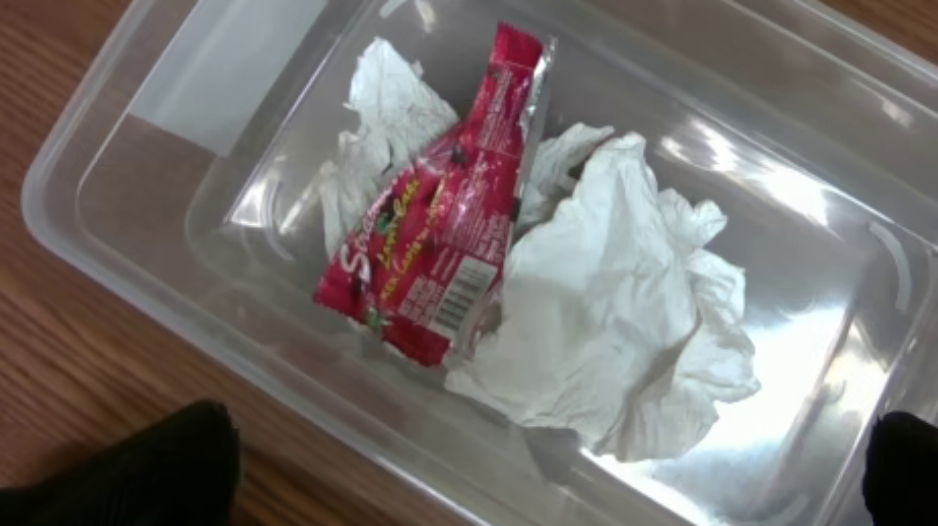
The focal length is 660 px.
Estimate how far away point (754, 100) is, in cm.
29.8
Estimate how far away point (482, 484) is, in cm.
27.9
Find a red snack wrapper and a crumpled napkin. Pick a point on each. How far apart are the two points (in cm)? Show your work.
Red snack wrapper: at (441, 214), depth ≈ 26.7 cm
Crumpled napkin: at (614, 305), depth ≈ 26.5 cm
Gap across the image ≈ 7.9 cm
Depth gap = 26.7 − 26.5 = 0.2 cm
Distance = √(gap across the image² + depth gap²) = √(7.9² + 0.2²) = 7.9 cm
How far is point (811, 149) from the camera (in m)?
0.30
